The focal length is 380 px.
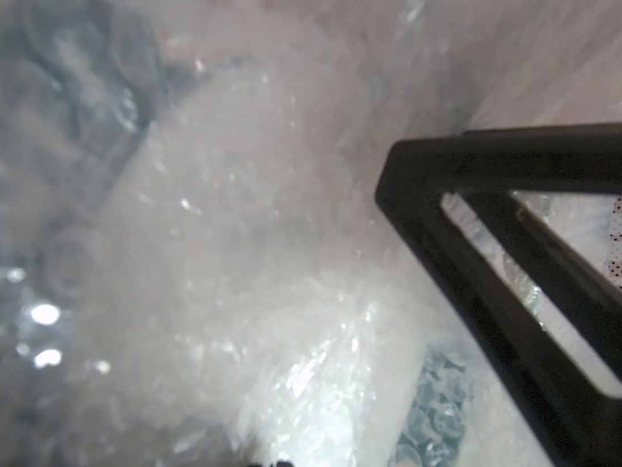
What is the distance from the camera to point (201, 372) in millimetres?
80

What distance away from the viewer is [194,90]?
0.075m

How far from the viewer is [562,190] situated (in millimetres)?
81

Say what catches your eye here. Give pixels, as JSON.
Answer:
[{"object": "dark lettered rim band", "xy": [435, 420]}]

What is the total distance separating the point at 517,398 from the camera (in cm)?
8.2

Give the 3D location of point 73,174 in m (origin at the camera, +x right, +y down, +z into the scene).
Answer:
(-0.040, -0.009, 0.060)

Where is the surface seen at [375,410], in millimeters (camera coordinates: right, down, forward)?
(22, 57, 130)

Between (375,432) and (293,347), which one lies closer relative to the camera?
(293,347)

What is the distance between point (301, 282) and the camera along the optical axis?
4.02 inches

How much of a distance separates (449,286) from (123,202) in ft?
0.242

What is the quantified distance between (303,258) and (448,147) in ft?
0.138

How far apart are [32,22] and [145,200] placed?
30 millimetres

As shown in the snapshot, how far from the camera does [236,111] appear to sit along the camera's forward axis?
0.082m

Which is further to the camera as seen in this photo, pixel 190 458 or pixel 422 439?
pixel 422 439

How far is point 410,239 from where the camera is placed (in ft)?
0.333

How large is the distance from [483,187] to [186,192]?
0.213ft

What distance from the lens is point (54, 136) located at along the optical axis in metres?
0.058

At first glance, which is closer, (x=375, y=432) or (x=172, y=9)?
(x=172, y=9)
